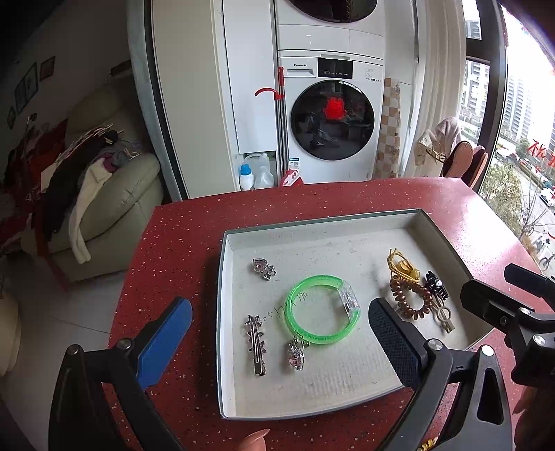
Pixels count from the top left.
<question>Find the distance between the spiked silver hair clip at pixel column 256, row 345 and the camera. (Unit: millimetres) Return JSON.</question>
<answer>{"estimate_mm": 180}</answer>
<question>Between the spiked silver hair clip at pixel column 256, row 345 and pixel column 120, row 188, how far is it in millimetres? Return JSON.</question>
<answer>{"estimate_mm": 772}</answer>
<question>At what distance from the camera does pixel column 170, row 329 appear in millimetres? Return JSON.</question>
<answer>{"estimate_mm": 83}</answer>
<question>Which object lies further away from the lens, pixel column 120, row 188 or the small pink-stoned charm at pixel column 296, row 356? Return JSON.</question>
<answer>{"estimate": "pixel column 120, row 188"}</answer>
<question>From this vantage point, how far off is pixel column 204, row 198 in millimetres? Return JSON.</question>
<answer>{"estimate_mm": 387}</answer>
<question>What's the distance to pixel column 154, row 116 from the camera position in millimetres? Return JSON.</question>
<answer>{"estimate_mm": 712}</answer>
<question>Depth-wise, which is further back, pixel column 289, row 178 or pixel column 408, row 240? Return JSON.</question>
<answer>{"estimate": "pixel column 289, row 178"}</answer>
